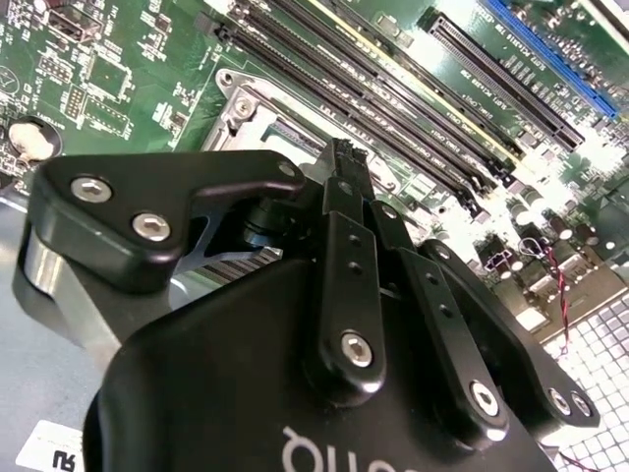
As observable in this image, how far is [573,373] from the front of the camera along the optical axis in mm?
192

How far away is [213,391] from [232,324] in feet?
0.05

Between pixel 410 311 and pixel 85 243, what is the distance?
0.07m

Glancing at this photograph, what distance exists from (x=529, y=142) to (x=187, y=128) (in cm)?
16.5

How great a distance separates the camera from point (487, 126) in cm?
18.3

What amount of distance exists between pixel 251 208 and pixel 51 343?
130 mm

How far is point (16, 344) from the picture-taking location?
0.543 ft

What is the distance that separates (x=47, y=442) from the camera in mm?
149

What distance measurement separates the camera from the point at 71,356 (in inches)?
6.89

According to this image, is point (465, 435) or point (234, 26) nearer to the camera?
point (465, 435)

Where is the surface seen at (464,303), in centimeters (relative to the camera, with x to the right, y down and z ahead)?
(4.4, 2.0, 11.3)

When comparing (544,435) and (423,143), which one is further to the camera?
(423,143)

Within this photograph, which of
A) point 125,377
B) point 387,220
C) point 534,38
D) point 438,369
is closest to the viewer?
point 125,377

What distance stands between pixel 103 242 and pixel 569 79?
19.2 cm

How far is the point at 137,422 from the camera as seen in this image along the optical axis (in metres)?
0.05

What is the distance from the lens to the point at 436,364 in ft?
0.26

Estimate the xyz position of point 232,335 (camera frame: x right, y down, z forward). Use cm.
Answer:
(-1.4, 1.8, 6.8)

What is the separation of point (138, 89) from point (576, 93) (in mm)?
200

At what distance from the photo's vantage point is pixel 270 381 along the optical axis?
0.06 meters

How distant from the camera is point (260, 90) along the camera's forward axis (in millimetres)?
175

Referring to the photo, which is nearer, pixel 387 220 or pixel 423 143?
pixel 387 220

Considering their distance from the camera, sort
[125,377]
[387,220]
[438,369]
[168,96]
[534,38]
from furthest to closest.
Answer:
1. [168,96]
2. [534,38]
3. [387,220]
4. [438,369]
5. [125,377]

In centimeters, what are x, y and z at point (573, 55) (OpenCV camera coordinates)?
(9.1, -6.2, 13.4)
